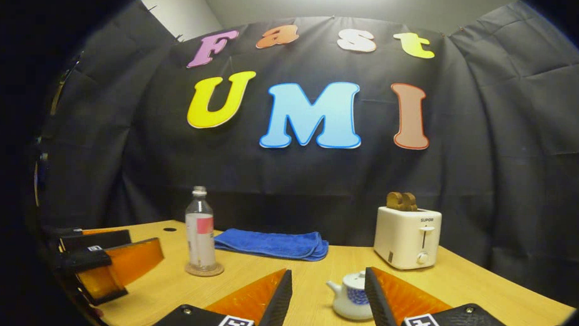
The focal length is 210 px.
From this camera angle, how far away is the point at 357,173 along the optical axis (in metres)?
0.621

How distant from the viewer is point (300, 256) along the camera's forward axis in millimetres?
469

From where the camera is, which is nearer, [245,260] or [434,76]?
[245,260]

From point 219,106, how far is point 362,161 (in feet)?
2.017

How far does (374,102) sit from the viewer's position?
663 mm

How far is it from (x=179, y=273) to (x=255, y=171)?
0.453m

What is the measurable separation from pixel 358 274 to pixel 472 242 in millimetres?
571

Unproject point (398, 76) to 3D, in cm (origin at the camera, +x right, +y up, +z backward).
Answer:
(43.0, 43.5, -67.5)

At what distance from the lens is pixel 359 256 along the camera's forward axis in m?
0.484

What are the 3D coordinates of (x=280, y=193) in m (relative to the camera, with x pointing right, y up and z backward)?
(-0.031, -0.115, -0.662)

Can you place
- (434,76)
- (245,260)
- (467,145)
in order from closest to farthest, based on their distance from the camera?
(245,260), (467,145), (434,76)

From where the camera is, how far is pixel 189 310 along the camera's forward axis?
0.206 ft

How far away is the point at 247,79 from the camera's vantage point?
2.560 ft

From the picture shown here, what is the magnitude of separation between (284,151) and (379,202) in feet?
1.228

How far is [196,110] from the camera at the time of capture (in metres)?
0.780

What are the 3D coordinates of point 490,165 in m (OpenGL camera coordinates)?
(0.699, 0.019, -0.433)

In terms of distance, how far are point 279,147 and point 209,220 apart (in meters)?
0.394

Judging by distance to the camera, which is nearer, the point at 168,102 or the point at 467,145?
the point at 467,145

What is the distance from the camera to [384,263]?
1.350 ft

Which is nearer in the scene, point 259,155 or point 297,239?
point 297,239

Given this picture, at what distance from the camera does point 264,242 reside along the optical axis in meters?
0.534

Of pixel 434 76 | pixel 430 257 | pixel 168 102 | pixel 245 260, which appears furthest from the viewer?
pixel 168 102

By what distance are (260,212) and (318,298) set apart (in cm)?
43.4
